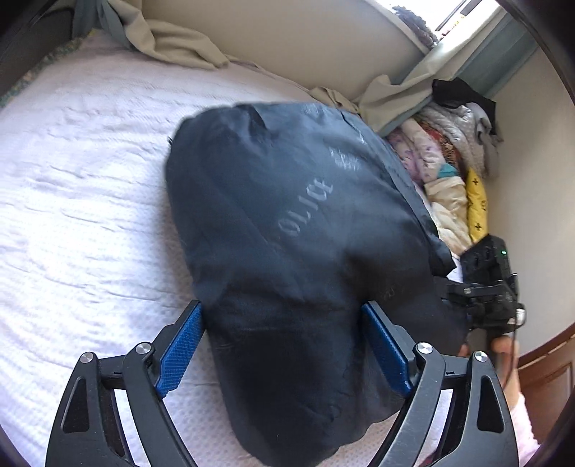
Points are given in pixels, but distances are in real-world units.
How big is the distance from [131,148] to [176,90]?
0.693ft

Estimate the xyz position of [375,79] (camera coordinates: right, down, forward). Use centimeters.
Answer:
(38.9, -67.8, 66.1)

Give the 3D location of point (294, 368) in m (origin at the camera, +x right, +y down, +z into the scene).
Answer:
(0.007, 0.063, 0.100)

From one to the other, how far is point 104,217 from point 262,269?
0.623 ft

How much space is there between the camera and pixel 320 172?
135 mm

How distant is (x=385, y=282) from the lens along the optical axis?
0.117 metres

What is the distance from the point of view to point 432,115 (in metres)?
0.606

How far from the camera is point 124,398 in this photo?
11.6 centimetres

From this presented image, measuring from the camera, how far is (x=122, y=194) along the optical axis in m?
0.197

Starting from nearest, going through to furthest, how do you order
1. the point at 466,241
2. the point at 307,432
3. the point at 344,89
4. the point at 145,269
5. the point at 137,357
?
1. the point at 137,357
2. the point at 307,432
3. the point at 145,269
4. the point at 466,241
5. the point at 344,89

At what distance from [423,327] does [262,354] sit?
0.346 feet

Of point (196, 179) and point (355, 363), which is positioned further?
point (196, 179)

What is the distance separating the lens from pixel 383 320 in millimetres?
92

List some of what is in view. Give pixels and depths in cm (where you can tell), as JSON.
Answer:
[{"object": "white bed", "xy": [78, 201]}, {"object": "beige curtain", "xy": [172, 43]}, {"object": "big black puffer jacket", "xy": [294, 252], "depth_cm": 11.5}]

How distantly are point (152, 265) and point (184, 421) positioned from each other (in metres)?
0.148

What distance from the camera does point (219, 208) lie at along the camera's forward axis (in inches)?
5.36

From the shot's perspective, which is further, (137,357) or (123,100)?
(123,100)

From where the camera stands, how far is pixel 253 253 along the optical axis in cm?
11.8
